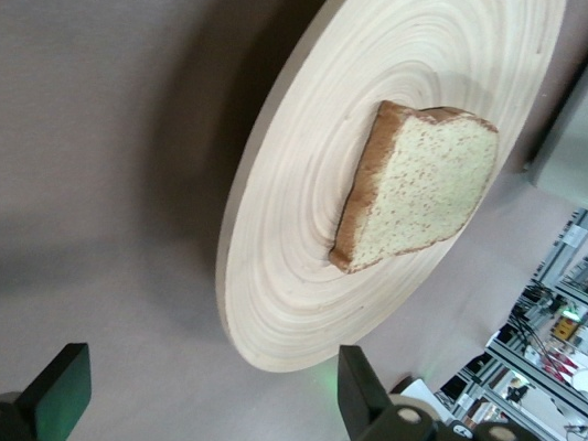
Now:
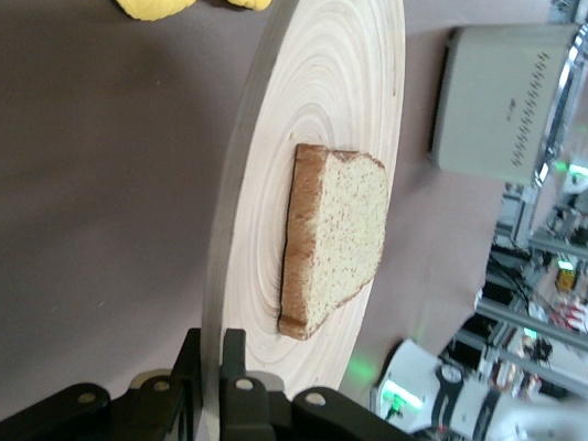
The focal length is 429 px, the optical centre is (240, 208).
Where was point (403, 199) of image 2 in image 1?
[478, 215]
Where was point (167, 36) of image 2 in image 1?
out of view
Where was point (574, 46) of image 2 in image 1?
out of view
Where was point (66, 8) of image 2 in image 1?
out of view
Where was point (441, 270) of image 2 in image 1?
[476, 306]
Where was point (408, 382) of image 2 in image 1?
hidden
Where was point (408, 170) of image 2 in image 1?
[499, 179]
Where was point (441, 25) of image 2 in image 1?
out of view
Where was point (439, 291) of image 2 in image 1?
[464, 328]
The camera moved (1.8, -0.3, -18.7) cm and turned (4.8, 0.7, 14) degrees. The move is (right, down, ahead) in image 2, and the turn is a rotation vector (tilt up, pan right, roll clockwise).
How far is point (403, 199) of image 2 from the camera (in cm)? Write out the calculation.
In image 1: (478, 215)
Lens distortion: small
Without the rotation = (478, 215) rotated by (-4.8, -0.7, -14) degrees = (470, 194)
Disparity in x = 470 - 403 = 67 px
Pixels from centre = 470 - 240 = 230 px
Depth = (focal length · move right - pixels from centre · move ahead) / disparity = (429 · 1.8 - 230 · (-18.7)) / 67 = (772.2 - (-4301)) / 67 = 5073.2 / 67 = 75.7 cm
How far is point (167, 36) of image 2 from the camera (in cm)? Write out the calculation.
In image 1: out of view, so can't triangulate
Depth ≈ 32.6 cm
